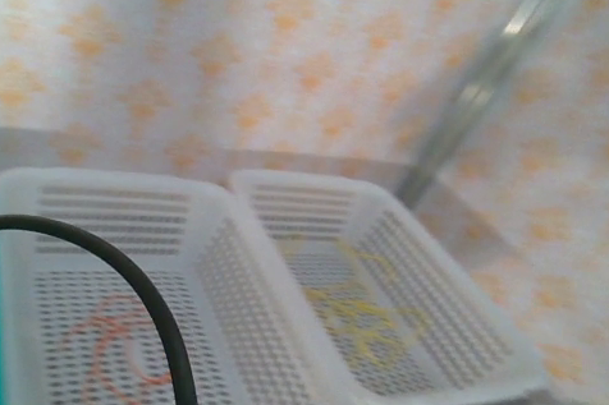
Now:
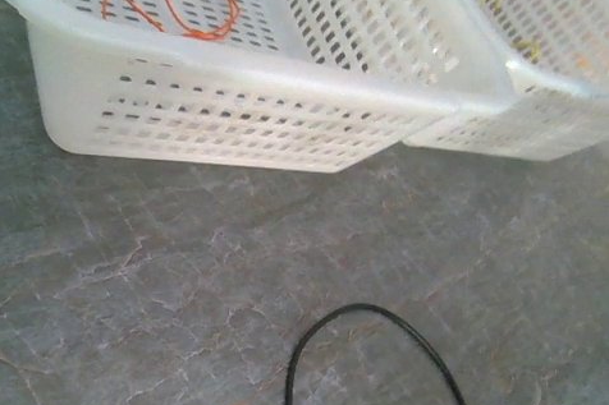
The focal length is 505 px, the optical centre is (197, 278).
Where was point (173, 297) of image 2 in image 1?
out of view
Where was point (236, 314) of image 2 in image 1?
out of view
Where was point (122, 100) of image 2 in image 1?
out of view
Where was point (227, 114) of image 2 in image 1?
out of view
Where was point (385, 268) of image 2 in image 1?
out of view
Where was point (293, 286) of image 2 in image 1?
out of view
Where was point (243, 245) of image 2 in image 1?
out of view
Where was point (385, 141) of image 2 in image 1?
out of view
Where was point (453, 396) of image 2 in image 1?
out of view
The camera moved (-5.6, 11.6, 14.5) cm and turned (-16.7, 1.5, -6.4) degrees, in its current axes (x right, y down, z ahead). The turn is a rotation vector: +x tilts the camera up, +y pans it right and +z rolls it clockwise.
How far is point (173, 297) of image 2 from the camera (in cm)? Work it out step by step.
In image 1: out of view, so can't triangulate
Depth ≈ 25.0 cm
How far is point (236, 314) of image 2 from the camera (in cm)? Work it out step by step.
In image 1: out of view, so can't triangulate
Depth ≈ 25.9 cm
